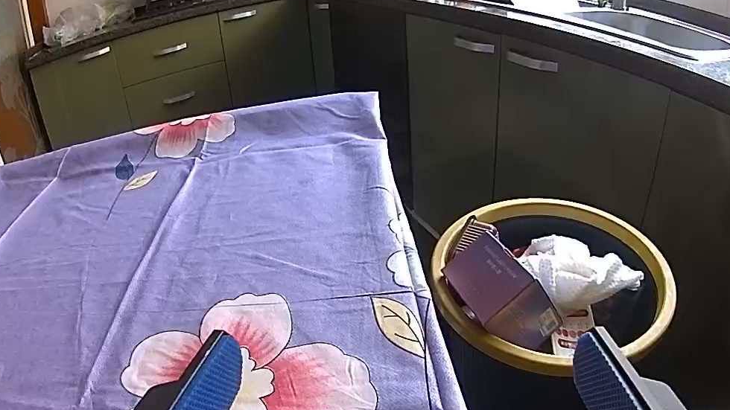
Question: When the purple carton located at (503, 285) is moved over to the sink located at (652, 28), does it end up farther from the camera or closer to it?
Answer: farther

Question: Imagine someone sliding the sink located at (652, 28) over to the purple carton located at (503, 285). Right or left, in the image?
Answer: left

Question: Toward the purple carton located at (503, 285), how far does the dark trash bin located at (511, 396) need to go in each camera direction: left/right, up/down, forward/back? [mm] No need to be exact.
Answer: 21 left / 110 up / 40 back

